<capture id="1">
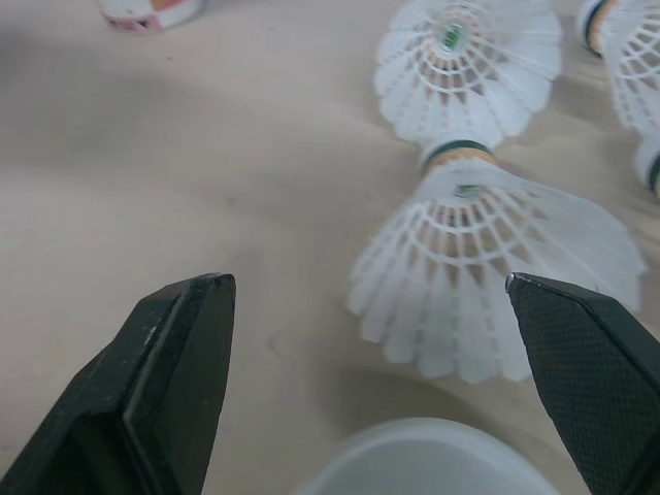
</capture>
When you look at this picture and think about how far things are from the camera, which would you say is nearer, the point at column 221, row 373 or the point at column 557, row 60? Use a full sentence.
Weighing the point at column 221, row 373 against the point at column 557, row 60 for camera distance, the nearer is the point at column 221, row 373.

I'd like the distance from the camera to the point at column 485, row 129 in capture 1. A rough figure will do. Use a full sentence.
From the look of it, the point at column 485, row 129 in capture 1 is 17cm from the camera.

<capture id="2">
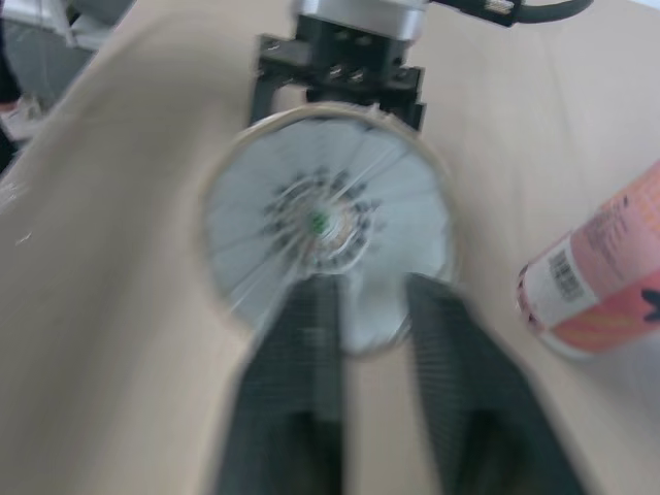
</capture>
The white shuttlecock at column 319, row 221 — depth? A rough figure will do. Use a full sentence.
From the viewpoint of this photo, the white shuttlecock at column 319, row 221 is 13cm away.

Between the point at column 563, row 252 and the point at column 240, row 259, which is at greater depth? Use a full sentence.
Depth comparison of the point at column 563, row 252 and the point at column 240, row 259: the farther is the point at column 563, row 252.

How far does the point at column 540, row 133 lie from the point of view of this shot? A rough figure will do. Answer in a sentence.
The distance between the camera and the point at column 540, row 133 comes out to 31cm.

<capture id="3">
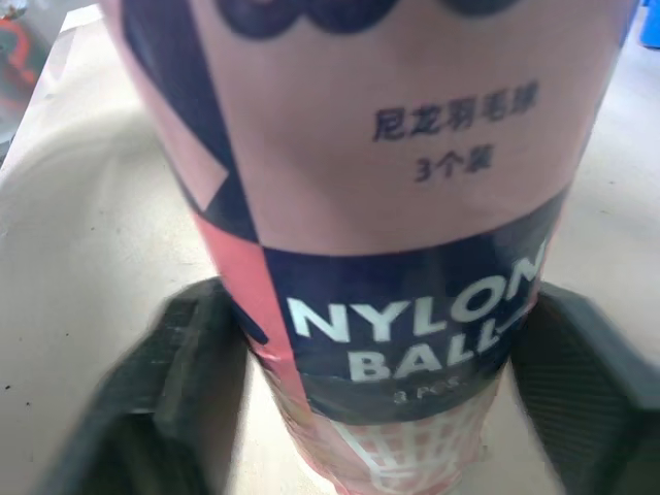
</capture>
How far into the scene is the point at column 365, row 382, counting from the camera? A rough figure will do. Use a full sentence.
In this image, the depth of the point at column 365, row 382 is roughly 6cm.

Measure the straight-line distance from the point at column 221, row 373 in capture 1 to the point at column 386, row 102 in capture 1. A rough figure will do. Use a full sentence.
The point at column 386, row 102 in capture 1 lies at a distance from the point at column 221, row 373 in capture 1 of about 13cm.

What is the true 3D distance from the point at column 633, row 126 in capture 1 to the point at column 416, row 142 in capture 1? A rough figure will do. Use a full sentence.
The point at column 416, row 142 in capture 1 lies at a distance from the point at column 633, row 126 in capture 1 of about 8cm.

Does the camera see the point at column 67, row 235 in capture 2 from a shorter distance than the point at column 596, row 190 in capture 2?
Yep

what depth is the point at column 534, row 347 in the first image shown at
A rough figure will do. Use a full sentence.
The depth at the point at column 534, row 347 in the first image shown is 9cm.

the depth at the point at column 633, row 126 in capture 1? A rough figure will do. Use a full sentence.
The point at column 633, row 126 in capture 1 is at a depth of 15cm.

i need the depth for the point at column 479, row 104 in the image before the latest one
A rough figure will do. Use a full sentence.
The depth of the point at column 479, row 104 in the image before the latest one is 32cm.

